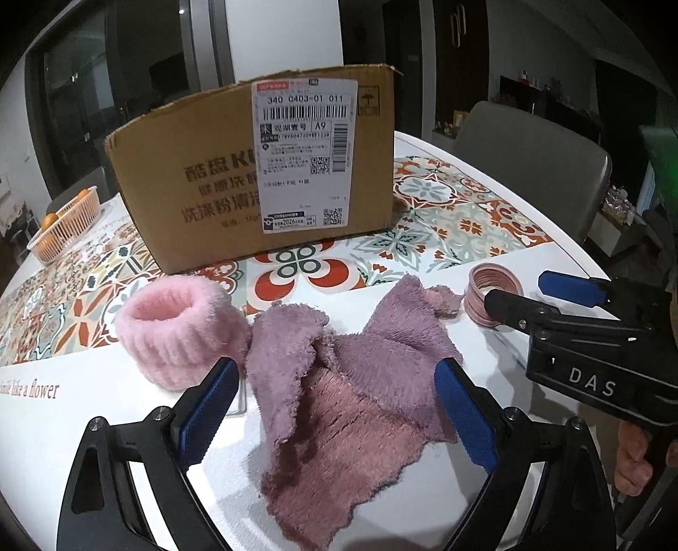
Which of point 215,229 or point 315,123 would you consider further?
point 215,229

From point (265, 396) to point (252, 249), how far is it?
0.14 m

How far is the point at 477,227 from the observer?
0.792 feet

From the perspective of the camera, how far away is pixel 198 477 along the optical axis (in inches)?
3.92

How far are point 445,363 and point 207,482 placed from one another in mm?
136

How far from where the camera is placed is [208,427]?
0.08 meters

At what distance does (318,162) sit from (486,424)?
188 millimetres

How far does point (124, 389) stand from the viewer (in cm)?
13.5

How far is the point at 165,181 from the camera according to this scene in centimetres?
15.6

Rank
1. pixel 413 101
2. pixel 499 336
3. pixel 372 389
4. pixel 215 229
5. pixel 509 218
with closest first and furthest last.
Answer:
pixel 372 389 < pixel 499 336 < pixel 215 229 < pixel 509 218 < pixel 413 101

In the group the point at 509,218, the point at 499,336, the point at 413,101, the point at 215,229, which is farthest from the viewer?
the point at 413,101

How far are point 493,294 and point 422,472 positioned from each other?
10.4 cm

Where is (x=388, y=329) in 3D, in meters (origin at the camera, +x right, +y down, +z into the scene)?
(0.030, 0.024, 0.145)

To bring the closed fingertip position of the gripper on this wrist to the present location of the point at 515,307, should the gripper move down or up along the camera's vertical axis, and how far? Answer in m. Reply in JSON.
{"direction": "up", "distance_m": 0.025}

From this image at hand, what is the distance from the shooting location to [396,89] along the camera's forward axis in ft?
8.07

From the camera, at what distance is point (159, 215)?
0.17 m

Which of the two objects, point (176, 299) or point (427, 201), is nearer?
point (176, 299)

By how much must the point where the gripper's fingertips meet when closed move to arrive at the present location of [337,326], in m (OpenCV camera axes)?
(0.001, -0.010, 0.038)

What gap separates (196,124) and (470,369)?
24.0 centimetres

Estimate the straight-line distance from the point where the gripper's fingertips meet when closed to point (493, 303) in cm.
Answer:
9.4

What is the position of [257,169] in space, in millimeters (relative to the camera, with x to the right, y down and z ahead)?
(-57, -87, 172)

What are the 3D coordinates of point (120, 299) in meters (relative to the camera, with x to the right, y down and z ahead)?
(-0.228, 0.011, 0.206)

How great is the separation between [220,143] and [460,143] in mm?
527

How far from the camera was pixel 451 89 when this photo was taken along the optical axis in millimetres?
1742

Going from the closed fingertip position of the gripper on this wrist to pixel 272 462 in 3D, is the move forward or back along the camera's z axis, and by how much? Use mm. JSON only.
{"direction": "back", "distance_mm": 39}

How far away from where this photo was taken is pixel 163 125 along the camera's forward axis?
0.415 feet

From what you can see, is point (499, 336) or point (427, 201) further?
point (427, 201)
